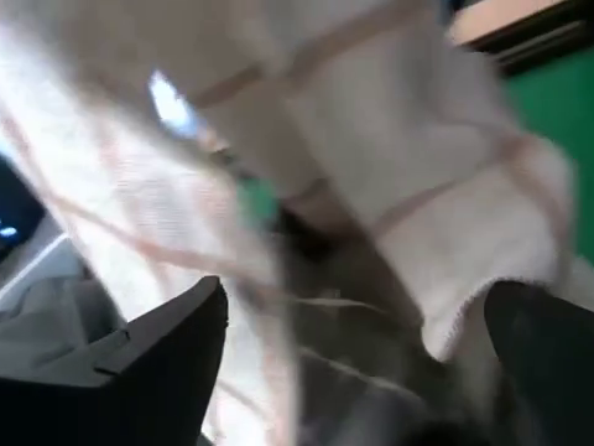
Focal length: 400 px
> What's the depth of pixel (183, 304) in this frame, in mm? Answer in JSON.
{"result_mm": 87}
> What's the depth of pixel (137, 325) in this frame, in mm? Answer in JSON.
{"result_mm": 77}
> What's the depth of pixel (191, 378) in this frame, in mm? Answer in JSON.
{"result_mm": 82}
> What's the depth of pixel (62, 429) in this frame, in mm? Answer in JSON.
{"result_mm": 48}
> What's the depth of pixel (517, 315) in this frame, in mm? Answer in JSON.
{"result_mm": 86}
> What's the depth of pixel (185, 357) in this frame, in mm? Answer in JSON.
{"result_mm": 79}
